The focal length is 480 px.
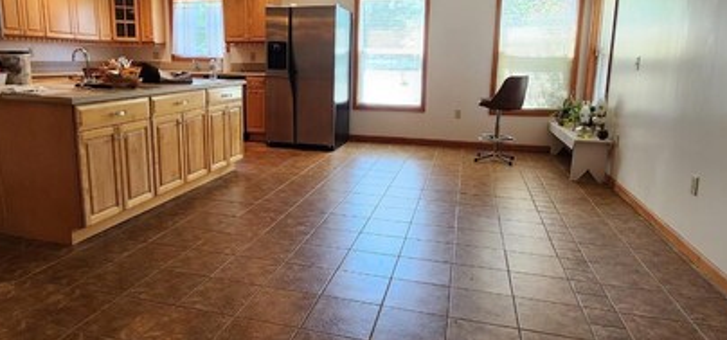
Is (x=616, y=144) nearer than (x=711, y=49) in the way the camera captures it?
No

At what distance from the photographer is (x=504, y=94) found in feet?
18.0

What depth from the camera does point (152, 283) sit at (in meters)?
2.43

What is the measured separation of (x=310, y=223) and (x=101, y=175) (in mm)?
1406

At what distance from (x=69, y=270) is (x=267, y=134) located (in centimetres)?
398

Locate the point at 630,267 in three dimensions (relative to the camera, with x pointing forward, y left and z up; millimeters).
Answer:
(2926, -1489, -542)

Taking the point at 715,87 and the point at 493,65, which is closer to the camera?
the point at 715,87

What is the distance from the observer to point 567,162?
226 inches

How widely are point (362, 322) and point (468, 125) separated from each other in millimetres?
4704

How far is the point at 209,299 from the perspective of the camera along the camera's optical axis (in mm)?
2295

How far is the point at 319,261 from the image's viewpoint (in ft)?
9.18

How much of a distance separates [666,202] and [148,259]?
3349mm

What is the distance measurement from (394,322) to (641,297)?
1.27 meters

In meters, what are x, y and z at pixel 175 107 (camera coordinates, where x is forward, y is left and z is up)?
(3.61, 1.47, 0.49)

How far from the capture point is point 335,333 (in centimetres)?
209

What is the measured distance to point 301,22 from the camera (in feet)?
19.2

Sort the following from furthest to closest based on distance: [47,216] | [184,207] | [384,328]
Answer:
[184,207] > [47,216] > [384,328]

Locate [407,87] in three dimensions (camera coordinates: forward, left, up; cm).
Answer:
(660, -57, 113)

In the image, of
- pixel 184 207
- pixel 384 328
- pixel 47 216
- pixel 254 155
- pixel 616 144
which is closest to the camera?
pixel 384 328

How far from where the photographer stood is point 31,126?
2716 mm

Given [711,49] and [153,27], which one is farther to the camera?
[153,27]

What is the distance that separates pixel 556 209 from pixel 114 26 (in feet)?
20.1

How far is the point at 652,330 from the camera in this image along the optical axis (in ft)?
7.39
